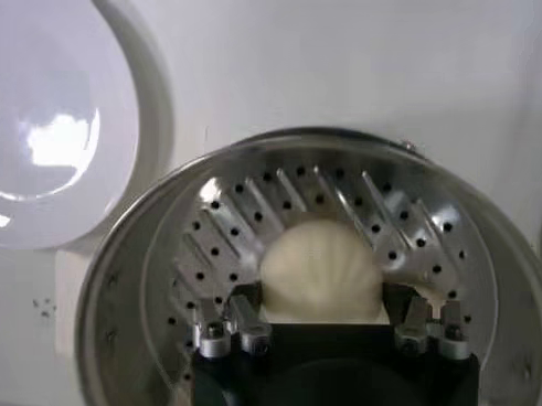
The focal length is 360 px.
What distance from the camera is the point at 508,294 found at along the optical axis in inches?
9.52

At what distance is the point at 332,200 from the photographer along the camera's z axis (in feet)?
0.864

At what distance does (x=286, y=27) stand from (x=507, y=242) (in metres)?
0.302

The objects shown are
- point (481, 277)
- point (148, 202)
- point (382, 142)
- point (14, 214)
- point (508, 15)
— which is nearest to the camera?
point (382, 142)

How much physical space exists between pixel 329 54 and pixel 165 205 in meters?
0.237

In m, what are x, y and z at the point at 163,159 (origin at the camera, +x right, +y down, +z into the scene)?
(-0.122, -0.050, 0.430)

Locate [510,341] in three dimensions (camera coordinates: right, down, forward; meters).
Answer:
(0.174, 0.101, 0.245)

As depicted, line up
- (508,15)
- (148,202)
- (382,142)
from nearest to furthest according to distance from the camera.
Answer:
(382,142) < (148,202) < (508,15)

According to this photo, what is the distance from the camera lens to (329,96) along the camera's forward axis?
1.263ft

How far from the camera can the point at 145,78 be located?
1.347 ft

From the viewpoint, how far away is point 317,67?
0.380 metres

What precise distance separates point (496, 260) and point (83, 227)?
42.6 centimetres

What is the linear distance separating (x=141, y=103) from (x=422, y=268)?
0.340m

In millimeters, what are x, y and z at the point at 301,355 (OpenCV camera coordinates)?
(12, 60, 141)

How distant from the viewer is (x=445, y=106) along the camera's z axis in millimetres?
369

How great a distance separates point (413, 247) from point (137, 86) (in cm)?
33.6

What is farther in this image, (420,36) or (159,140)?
(159,140)

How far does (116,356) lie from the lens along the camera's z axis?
0.278 meters

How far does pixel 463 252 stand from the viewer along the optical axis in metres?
0.260

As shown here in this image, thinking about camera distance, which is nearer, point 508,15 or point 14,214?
point 508,15

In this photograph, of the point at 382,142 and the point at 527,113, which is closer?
the point at 382,142

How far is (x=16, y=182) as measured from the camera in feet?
1.512

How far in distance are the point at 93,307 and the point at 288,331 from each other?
0.463ft
